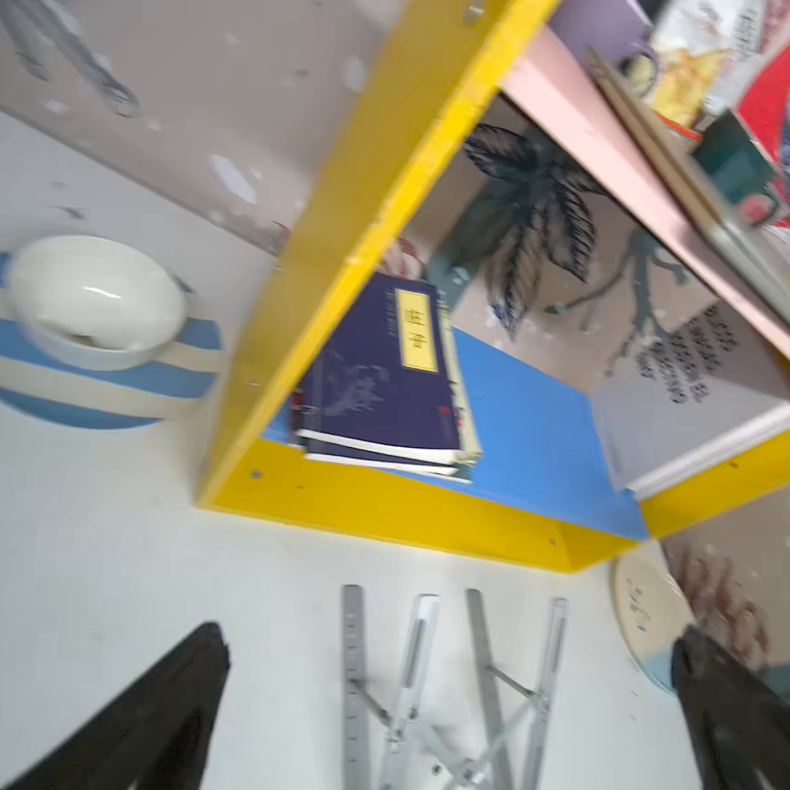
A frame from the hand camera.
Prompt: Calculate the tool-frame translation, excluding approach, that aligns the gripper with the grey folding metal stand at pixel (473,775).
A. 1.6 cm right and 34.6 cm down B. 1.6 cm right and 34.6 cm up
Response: A

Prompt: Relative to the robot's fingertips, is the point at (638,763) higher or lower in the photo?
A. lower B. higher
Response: A

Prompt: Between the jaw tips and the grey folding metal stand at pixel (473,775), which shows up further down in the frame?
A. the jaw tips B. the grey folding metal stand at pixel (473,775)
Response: B

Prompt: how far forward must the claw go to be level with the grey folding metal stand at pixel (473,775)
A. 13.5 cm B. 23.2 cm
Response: A

